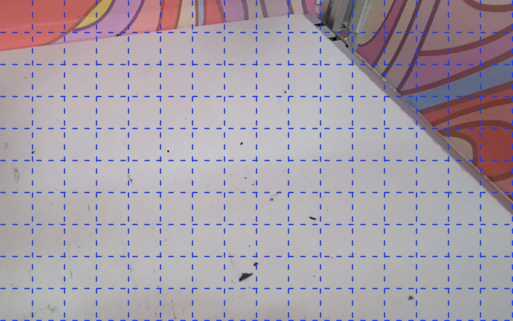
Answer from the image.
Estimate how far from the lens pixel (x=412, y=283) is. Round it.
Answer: 22 centimetres.
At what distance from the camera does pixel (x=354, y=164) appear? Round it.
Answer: 28 centimetres.
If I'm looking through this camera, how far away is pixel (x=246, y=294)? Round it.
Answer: 20 centimetres.
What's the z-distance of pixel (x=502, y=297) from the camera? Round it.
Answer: 23 centimetres.
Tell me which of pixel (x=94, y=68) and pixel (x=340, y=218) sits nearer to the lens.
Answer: Pixel (x=340, y=218).
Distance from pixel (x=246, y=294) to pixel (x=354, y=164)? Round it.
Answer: 12 centimetres.
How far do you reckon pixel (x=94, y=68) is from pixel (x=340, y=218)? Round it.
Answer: 22 centimetres.
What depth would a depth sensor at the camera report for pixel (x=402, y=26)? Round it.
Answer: 42 centimetres.
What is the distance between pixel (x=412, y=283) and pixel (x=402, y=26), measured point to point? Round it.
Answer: 27 centimetres.
